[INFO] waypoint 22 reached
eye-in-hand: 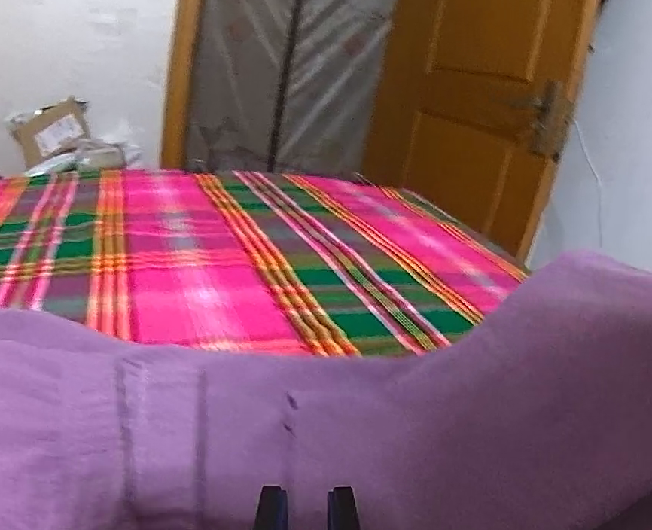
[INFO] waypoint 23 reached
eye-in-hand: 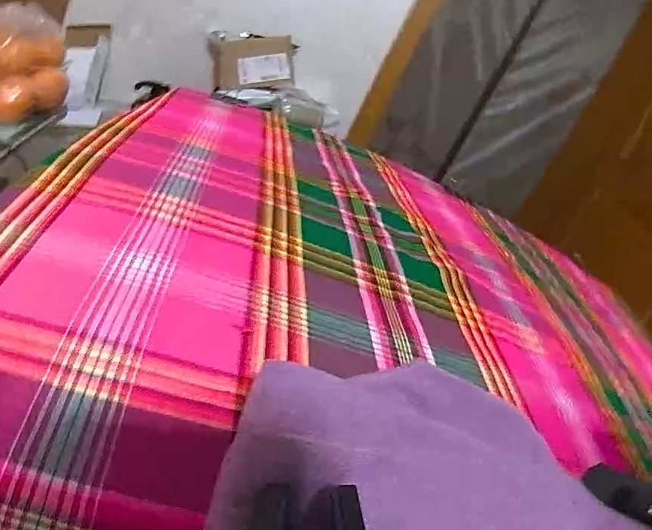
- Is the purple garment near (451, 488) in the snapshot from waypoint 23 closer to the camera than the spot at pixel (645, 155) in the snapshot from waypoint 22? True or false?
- true
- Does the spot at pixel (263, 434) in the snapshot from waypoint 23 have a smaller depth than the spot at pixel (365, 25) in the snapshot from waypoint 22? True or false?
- true
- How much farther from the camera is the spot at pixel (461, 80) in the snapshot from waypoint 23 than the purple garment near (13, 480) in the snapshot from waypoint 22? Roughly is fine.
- 151 centimetres
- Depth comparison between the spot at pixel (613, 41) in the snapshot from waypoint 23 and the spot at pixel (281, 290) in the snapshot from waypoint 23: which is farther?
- the spot at pixel (613, 41) in the snapshot from waypoint 23
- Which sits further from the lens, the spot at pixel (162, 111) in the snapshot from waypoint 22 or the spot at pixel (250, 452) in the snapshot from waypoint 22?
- the spot at pixel (162, 111) in the snapshot from waypoint 22
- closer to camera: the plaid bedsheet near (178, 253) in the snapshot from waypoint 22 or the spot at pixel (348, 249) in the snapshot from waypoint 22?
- the plaid bedsheet near (178, 253) in the snapshot from waypoint 22
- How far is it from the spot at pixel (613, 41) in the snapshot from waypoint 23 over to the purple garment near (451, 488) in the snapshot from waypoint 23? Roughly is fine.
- 208 centimetres
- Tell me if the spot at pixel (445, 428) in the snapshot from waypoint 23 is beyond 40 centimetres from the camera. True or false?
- false
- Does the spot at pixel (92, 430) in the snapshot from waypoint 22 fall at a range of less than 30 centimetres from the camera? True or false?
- true
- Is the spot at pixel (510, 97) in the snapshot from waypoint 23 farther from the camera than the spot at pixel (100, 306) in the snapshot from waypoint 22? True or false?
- true
